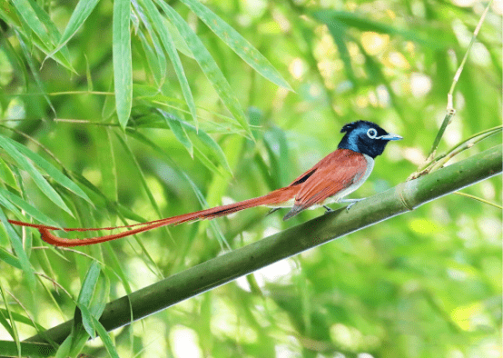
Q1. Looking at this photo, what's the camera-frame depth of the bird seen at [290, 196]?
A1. 0.849 m.

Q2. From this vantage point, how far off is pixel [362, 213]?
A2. 0.778 m.

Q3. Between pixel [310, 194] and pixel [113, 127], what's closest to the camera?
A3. Pixel [310, 194].

